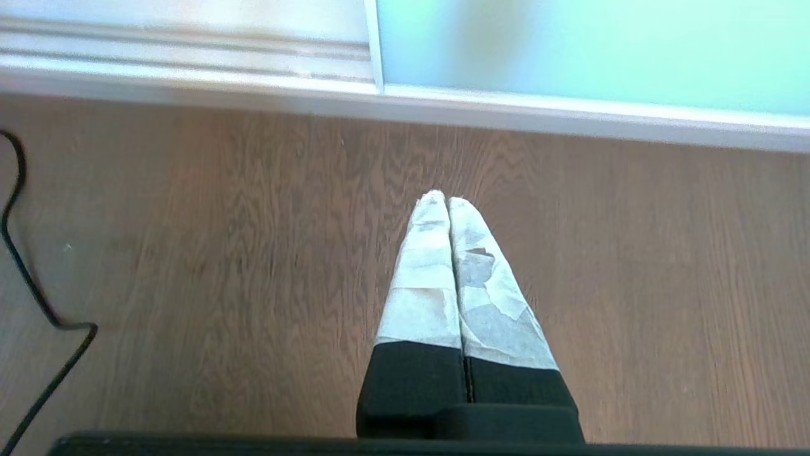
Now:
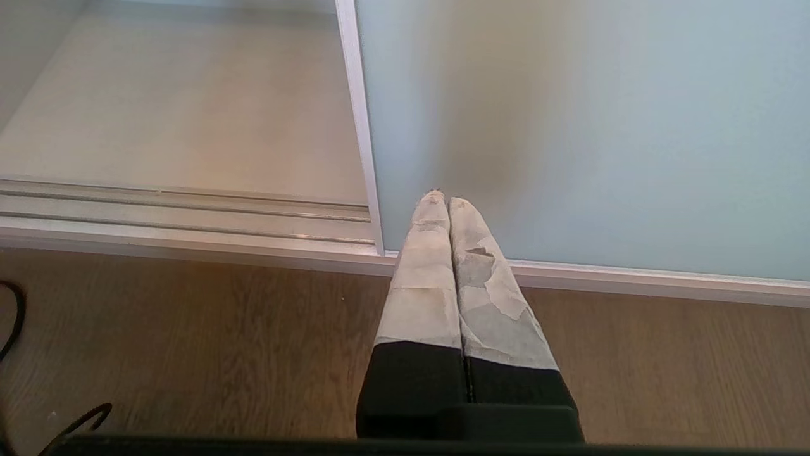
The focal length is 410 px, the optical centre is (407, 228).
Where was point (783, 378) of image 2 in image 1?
[771, 218]
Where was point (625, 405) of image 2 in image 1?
[617, 240]
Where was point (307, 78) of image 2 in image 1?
out of view
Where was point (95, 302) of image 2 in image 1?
[93, 146]
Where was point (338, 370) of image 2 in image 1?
[340, 209]
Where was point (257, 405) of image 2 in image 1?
[263, 239]
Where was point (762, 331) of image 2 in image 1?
[760, 176]
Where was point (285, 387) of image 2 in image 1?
[289, 224]
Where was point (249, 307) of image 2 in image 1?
[248, 150]
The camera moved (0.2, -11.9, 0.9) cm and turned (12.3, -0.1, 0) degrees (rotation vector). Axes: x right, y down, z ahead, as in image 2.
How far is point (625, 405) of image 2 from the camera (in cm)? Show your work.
In image 1: (617, 240)
Lens distortion: small
Corrected for the turn = (617, 240) rotated by (-12.3, 0.1, 0) degrees = (624, 330)
Disparity in y = 330 - 405 = -75 px
Pixels from centre = 330 - 228 = 102 px
Depth = (focal length * move down - pixels from centre * move ahead) / disparity = (410 * (-11.9) - 102 * 0.9) / (-75) = (-4879 - 91.8) / (-75) = -4970.8 / (-75) = 66.3 cm
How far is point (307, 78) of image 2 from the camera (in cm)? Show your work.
In image 1: out of view, so can't triangulate
Depth by eye ≈ 84.7 cm
